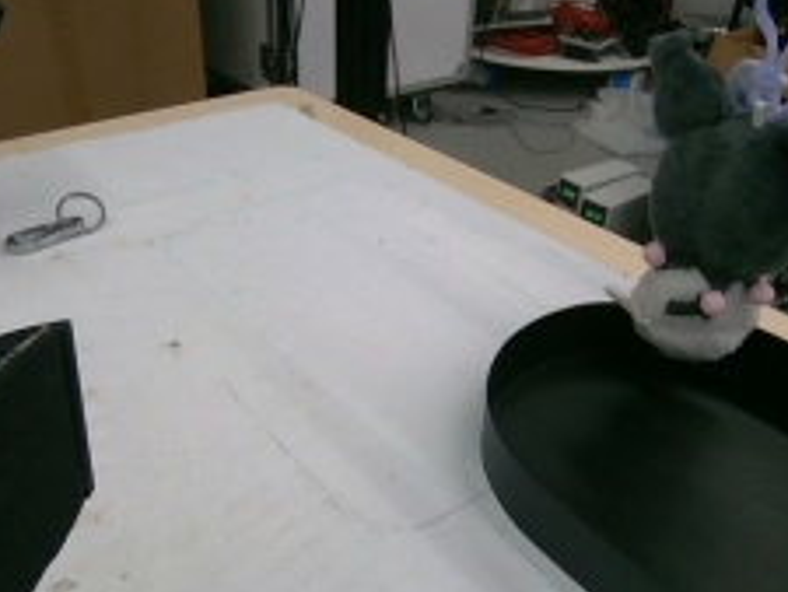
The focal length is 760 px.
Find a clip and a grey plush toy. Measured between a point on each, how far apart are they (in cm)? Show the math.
Clip: at (40, 236), depth ≈ 47.1 cm
Grey plush toy: at (765, 166), depth ≈ 27.1 cm
Offset across the image ≈ 34.5 cm
Depth offset = 47.1 - 27.1 = 20.0 cm
Distance = √(offset across the image² + depth offset²) = √(34.5² + 20.0²) = 39.9 cm
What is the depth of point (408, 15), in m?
2.483
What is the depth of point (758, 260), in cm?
28.2
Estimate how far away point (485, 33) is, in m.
2.847
